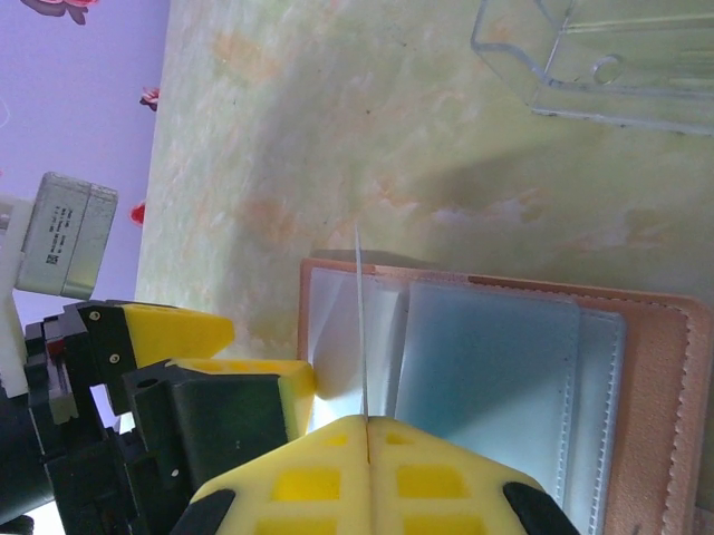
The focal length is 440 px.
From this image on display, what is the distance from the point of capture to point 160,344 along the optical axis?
0.241m

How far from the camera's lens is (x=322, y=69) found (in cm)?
22.6

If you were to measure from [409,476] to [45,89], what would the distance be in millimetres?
715

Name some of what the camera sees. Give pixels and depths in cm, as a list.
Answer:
- card holder [491,380]: 11.8 cm

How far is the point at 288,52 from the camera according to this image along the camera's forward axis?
263 millimetres

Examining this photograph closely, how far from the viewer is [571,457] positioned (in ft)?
0.320

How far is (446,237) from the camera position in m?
0.146

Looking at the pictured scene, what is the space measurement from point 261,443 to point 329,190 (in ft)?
0.380

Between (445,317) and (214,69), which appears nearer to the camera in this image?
(445,317)

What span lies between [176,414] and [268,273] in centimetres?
12.4

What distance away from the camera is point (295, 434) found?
161 millimetres

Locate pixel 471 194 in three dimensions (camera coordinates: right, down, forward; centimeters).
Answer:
(3.6, -2.4, 14.0)

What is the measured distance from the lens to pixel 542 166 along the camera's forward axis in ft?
0.394

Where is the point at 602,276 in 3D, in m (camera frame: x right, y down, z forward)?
(0.059, 0.002, 0.104)

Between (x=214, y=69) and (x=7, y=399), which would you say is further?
(x=214, y=69)

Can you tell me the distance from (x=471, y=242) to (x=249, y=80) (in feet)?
0.801

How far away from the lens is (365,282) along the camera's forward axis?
17.1cm

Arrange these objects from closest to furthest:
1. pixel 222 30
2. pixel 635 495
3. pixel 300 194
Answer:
pixel 635 495 → pixel 300 194 → pixel 222 30
